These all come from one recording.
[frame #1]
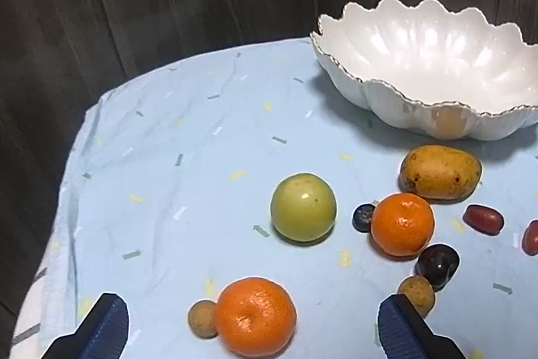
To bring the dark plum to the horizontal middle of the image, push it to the left.
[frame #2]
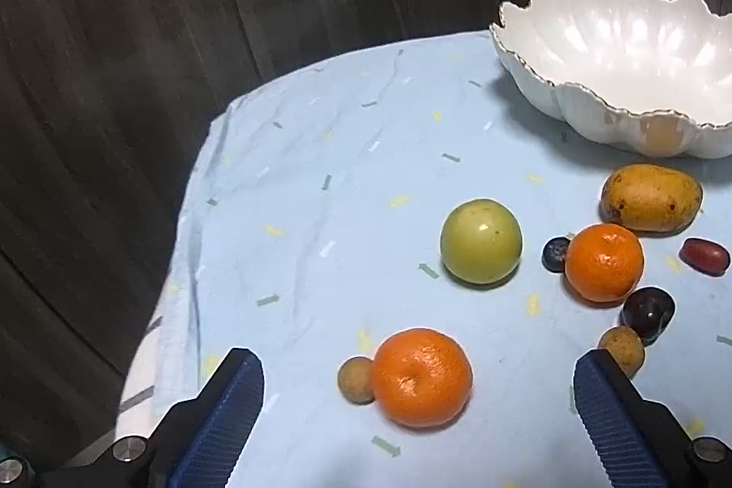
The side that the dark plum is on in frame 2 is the right.
